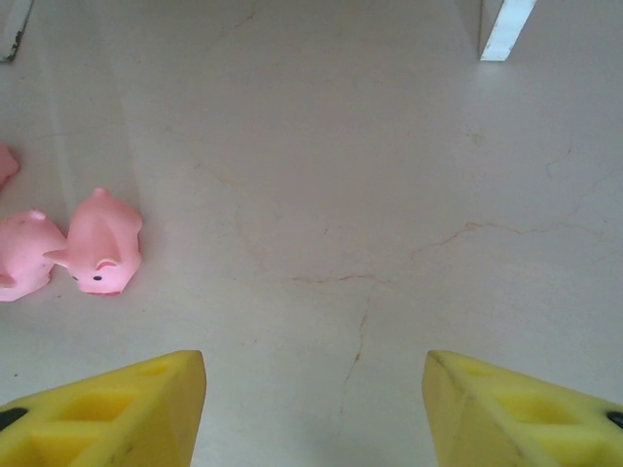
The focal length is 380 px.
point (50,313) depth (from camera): 192 millimetres
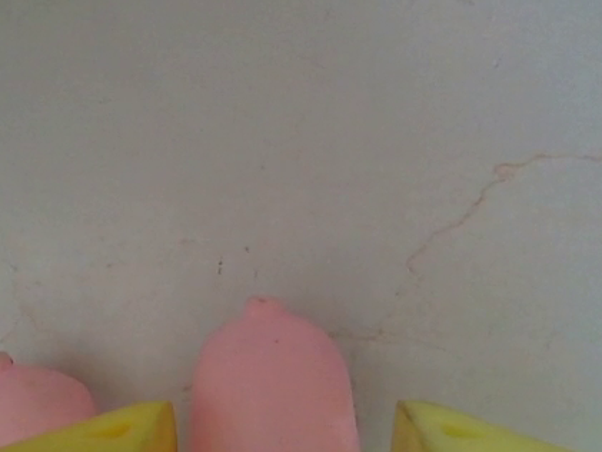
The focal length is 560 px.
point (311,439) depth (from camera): 86 millimetres
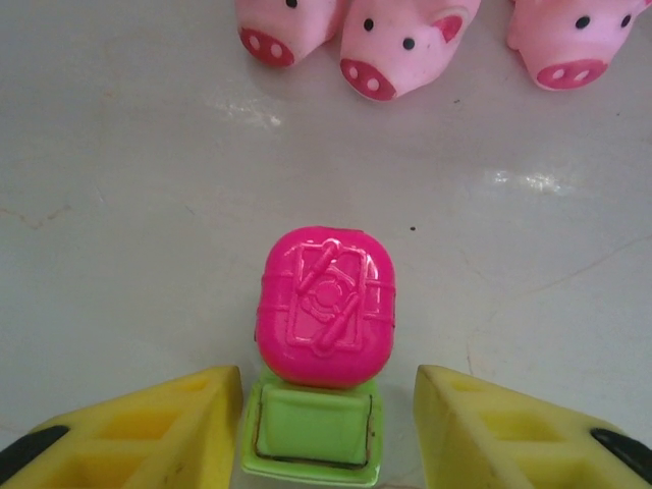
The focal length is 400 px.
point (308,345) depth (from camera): 71 millimetres
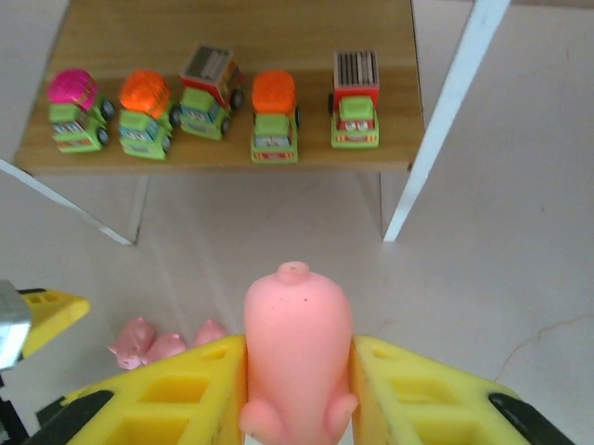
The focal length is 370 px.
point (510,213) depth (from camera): 376 millimetres
